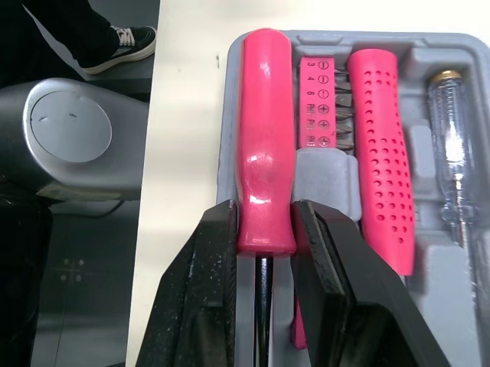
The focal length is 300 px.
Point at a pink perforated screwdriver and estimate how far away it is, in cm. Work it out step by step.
Location: (382, 145)
Opposite edges: (358, 164), (407, 160)
Size in the image = √((407 − 358)² + (164 − 160)²) = 49 px
Real size ≈ 2.0 cm
Distance = focal length × real size ÷ size in the image = 300 × 2.0 ÷ 49 = 12.2 cm
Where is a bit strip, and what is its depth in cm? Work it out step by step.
Location: (325, 107)
Opposite edges: (299, 102), (334, 102)
Size in the image = 334 − 299 = 35 px
Real size ≈ 1.6 cm
Distance = focal length × real size ÷ size in the image = 300 × 1.6 ÷ 35 = 13.7 cm
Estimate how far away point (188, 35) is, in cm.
16.5
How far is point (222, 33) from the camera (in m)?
0.164
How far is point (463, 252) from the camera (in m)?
0.113
